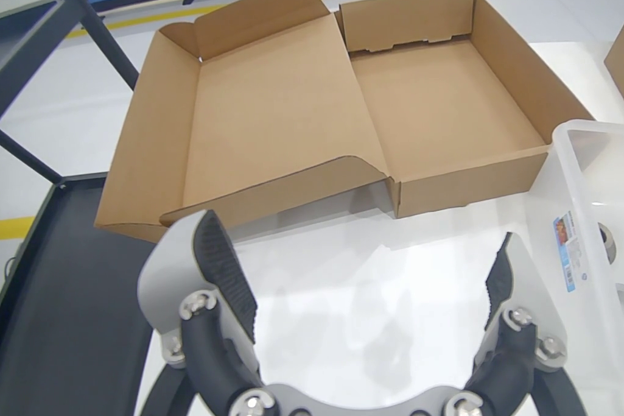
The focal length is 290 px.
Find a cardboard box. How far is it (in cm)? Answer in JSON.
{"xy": [252, 116], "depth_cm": 31.8}
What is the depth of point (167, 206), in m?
0.266
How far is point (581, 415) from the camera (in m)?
0.069
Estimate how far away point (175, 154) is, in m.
0.296
